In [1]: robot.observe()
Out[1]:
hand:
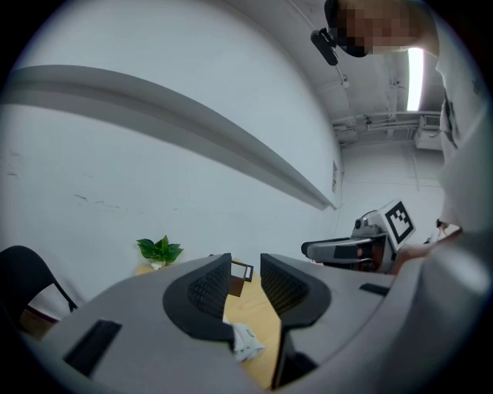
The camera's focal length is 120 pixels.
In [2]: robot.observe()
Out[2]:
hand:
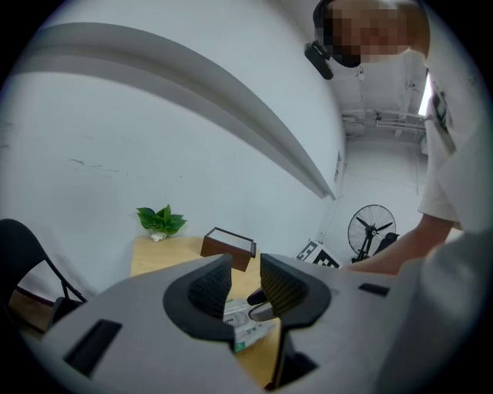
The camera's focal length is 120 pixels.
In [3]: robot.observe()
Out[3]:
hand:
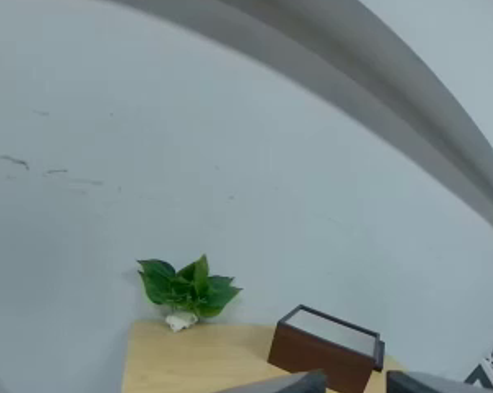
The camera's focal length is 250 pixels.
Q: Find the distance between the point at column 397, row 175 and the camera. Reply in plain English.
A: Along the camera's viewing axis, the point at column 397, row 175 is 68 centimetres out.
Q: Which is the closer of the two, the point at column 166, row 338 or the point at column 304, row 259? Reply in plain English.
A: Between the point at column 166, row 338 and the point at column 304, row 259, the one that comes first in depth is the point at column 166, row 338.
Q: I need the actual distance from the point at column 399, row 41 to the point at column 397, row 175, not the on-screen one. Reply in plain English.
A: Going straight from the point at column 399, row 41 to the point at column 397, row 175 covers 39 centimetres.
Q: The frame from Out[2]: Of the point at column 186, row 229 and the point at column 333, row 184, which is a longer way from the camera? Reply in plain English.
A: Of the point at column 186, row 229 and the point at column 333, row 184, the one with the larger depth is the point at column 333, row 184.
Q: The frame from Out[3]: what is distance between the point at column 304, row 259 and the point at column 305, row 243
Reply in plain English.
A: Straight-line distance, the point at column 304, row 259 to the point at column 305, row 243: 4 centimetres.
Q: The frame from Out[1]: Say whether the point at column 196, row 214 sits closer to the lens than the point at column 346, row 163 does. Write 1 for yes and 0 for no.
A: 1
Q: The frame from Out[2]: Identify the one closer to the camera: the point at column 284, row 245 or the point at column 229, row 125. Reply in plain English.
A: Comparing the point at column 284, row 245 and the point at column 229, row 125, the smaller distance from the camera belongs to the point at column 229, row 125.
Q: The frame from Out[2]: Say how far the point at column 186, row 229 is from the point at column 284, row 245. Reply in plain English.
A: From the point at column 186, row 229 to the point at column 284, row 245 it is 116 centimetres.
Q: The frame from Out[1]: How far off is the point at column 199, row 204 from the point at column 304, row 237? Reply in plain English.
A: The 3D distance between the point at column 304, row 237 and the point at column 199, row 204 comes to 144 centimetres.
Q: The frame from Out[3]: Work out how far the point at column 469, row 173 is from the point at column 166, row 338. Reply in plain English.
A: From the point at column 469, row 173 to the point at column 166, row 338 it is 120 centimetres.
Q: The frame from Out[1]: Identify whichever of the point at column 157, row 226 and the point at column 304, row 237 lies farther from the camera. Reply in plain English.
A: Of the point at column 157, row 226 and the point at column 304, row 237, the one sitting further away is the point at column 304, row 237.
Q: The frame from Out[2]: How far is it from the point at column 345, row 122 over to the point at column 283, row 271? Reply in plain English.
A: The point at column 345, row 122 and the point at column 283, row 271 are 331 centimetres apart.
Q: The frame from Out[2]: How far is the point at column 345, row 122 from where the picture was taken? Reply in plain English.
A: The distance from the camera to the point at column 345, row 122 is 186 centimetres.
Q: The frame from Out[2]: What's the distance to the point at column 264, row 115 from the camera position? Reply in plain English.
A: The z-distance from the camera to the point at column 264, row 115 is 58 centimetres.
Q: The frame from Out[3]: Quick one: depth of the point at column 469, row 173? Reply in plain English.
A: The camera is separated from the point at column 469, row 173 by 77 centimetres.
